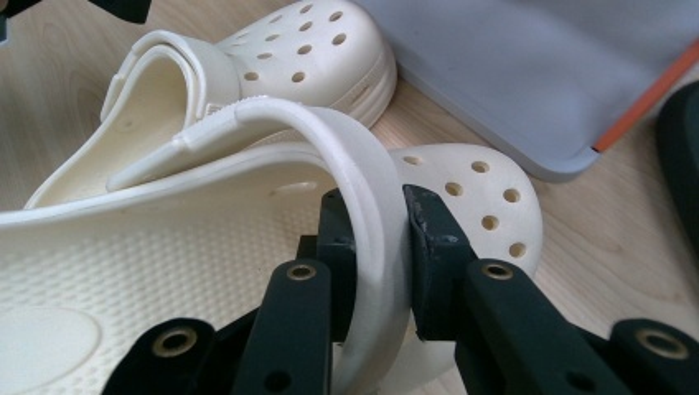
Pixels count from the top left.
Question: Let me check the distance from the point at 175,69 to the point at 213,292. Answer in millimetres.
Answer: 137 millimetres

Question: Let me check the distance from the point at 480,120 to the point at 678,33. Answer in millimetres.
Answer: 152 millimetres

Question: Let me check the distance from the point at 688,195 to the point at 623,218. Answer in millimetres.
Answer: 30 millimetres

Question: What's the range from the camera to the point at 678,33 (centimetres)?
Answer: 24.5 centimetres

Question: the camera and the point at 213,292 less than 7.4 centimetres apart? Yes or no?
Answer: no

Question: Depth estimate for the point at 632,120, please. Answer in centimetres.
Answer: 19.7 centimetres

